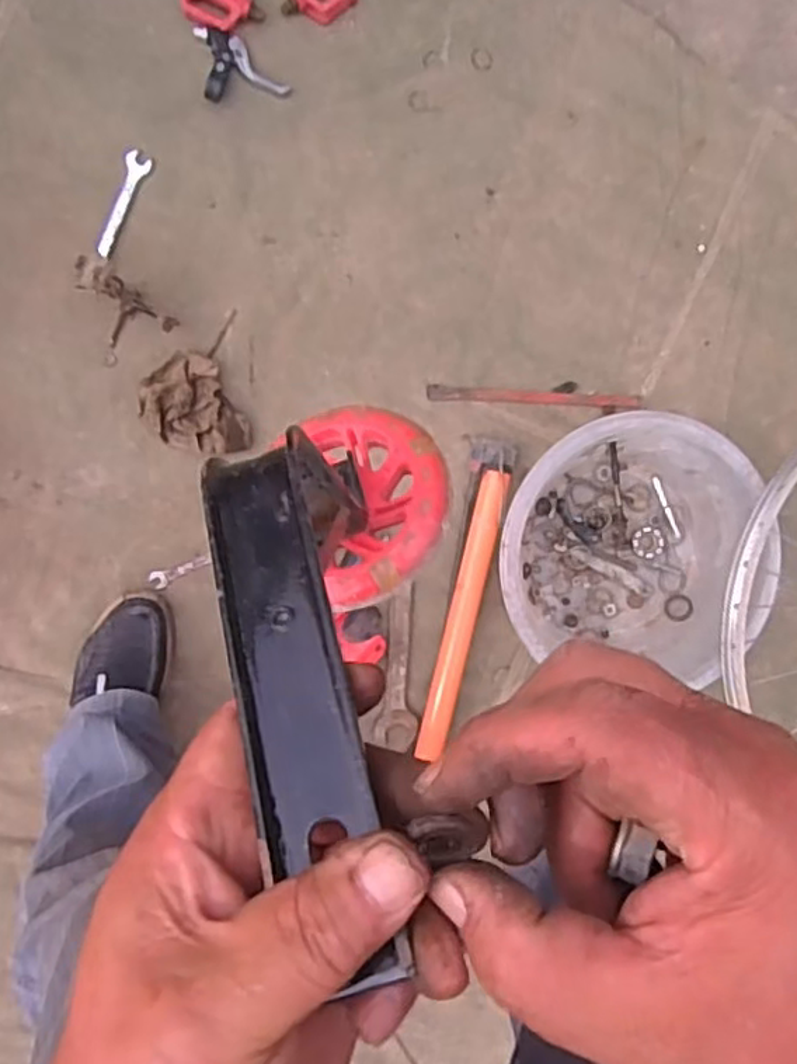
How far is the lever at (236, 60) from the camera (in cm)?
95.9
